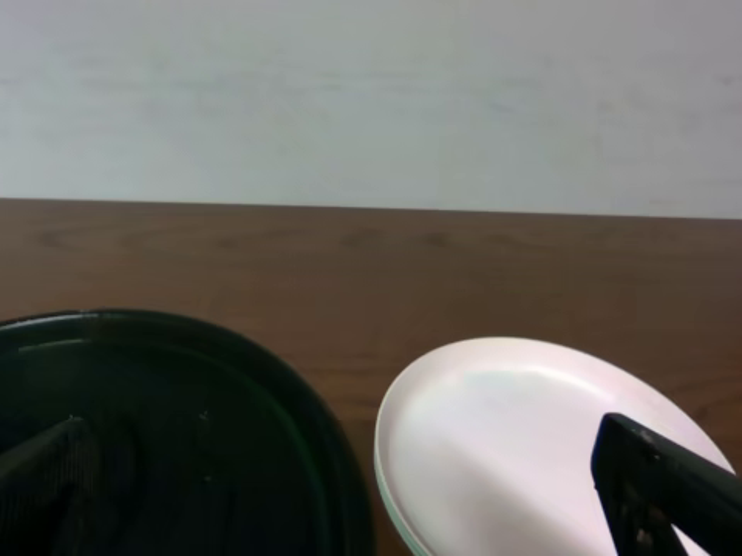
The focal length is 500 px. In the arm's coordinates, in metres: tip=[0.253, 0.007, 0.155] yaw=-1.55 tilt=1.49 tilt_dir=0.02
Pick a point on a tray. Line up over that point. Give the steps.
Tray: pixel (155, 402)
Spot straight below the gripper: below the image
Gap right in the image ≈ -0.120 m
Gap up in the image ≈ 0.181 m
Image right, in the arm's axes = (cos(yaw), sin(yaw)) = (cos(-1.55), sin(-1.55)) = (0.021, -1.000)
Image up, in the arm's axes = (-sin(yaw), cos(yaw)) = (1.000, 0.021)
Move = gap right · image right + gap up · image up = -0.120 · (0.021, -1.000) + 0.181 · (1.000, 0.021) = (0.178, 0.124) m
Target = tip + move = (0.253, 0.007) + (0.178, 0.124) = (0.431, 0.131) m
Length of the move = √(0.178² + 0.124²) = 0.217 m
Lined up before the move (within 0.02 m)? 0.217 ≥ 0.02, so no
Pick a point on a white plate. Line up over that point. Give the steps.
White plate: pixel (526, 434)
Spot straight below the gripper: below the image
Gap right in the image ≈ 0.116 m
Gap up in the image ≈ 0.158 m
Image right, in the arm's axes = (cos(yaw), sin(yaw)) = (cos(-1.55), sin(-1.55)) = (0.021, -1.000)
Image up, in the arm's axes = (-sin(yaw), cos(yaw)) = (1.000, 0.021)
Move = gap right · image right + gap up · image up = 0.116 · (0.021, -1.000) + 0.158 · (1.000, 0.021) = (0.160, -0.113) m
Target = tip + move = (0.253, 0.007) + (0.160, -0.113) = (0.413, -0.106) m
Length of the move = √(0.160² + (-0.113)²) = 0.196 m
Lined up before the move (within 0.02 m)? 0.196 ≥ 0.02, so no
